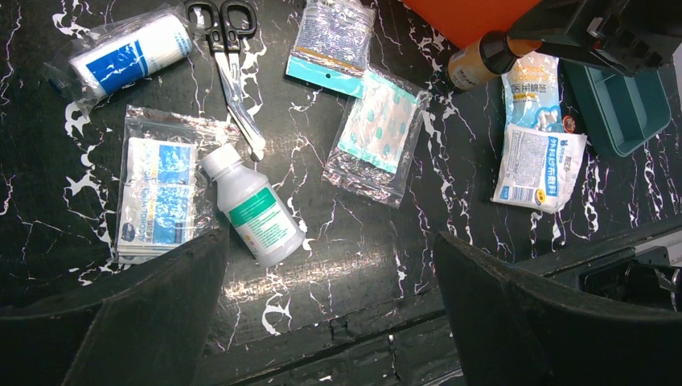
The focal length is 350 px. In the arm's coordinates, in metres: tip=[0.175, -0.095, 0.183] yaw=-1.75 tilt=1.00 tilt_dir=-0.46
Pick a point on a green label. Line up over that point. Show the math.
Green label: pixel (252, 208)
Where the gripper would land: (265, 230)
Error right in the image ≈ -0.011 m
Error up in the image ≈ 0.016 m
Image right, in the arm's axes = (cos(yaw), sin(yaw)) = (cos(-1.75), sin(-1.75)) = (-0.178, -0.984)
Image up, in the arm's axes = (-sin(yaw), cos(yaw)) = (0.984, -0.178)
Move = error right × image right + error up × image up = -0.011 × (-0.178, -0.984) + 0.016 × (0.984, -0.178) = (0.018, 0.008) m
New position = tip + move = (0.175, -0.095) + (0.018, 0.008) = (0.193, -0.087) m
Distance to move = √(0.018² + 0.008²) = 0.01970 m
Already lined up (within 0.02 m)? 0.01970 < 0.02, so yes
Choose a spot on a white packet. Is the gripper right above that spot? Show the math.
White packet: pixel (543, 154)
Where the gripper would land: (265, 230)
Error right in the image ≈ 0.325 m
Error up in the image ≈ 0.084 m
Image right, in the arm's axes = (cos(yaw), sin(yaw)) = (cos(-1.75), sin(-1.75)) = (-0.178, -0.984)
Image up, in the arm's axes = (-sin(yaw), cos(yaw)) = (0.984, -0.178)
Move = error right × image right + error up × image up = 0.325 × (-0.178, -0.984) + 0.084 × (0.984, -0.178) = (0.025, -0.335) m
New position = tip + move = (0.175, -0.095) + (0.025, -0.335) = (0.200, -0.430) m
Distance to move = √(0.025² + (-0.335)²) = 0.336 m
Lined up (within 0.02 m)? 0.336 ≥ 0.02, so no
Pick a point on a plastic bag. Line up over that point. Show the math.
Plastic bag: pixel (367, 164)
Where the gripper would land: (265, 230)
Error right in the image ≈ 0.110 m
Error up in the image ≈ 0.064 m
Image right, in the arm's axes = (cos(yaw), sin(yaw)) = (cos(-1.75), sin(-1.75)) = (-0.178, -0.984)
Image up, in the arm's axes = (-sin(yaw), cos(yaw)) = (0.984, -0.178)
Move = error right × image right + error up × image up = 0.110 × (-0.178, -0.984) + 0.064 × (0.984, -0.178) = (0.043, -0.120) m
New position = tip + move = (0.175, -0.095) + (0.043, -0.120) = (0.218, -0.215) m
Distance to move = √(0.043² + (-0.120)²) = 0.127 m
Already lined up (within 0.02 m)? 0.127 ≥ 0.02, so no
